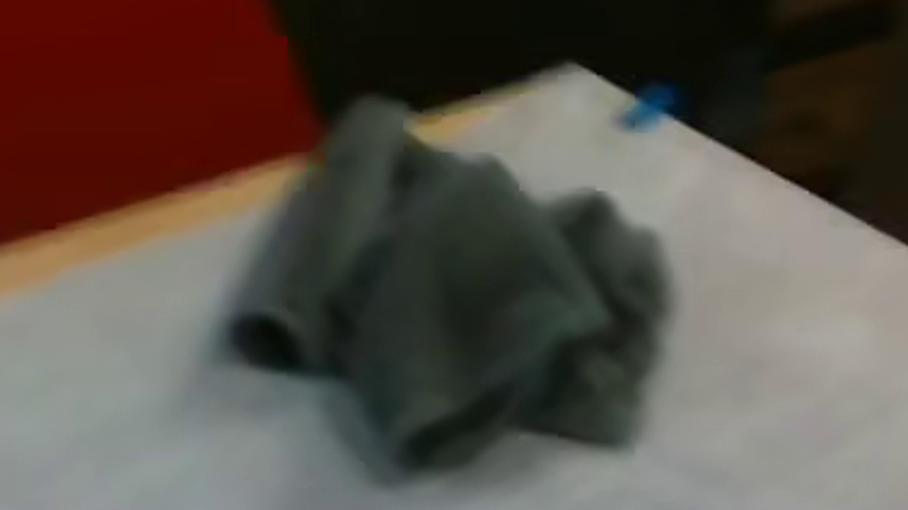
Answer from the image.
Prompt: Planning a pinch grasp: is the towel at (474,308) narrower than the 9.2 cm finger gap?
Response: nope

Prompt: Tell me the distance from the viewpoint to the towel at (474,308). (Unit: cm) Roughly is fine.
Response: 66

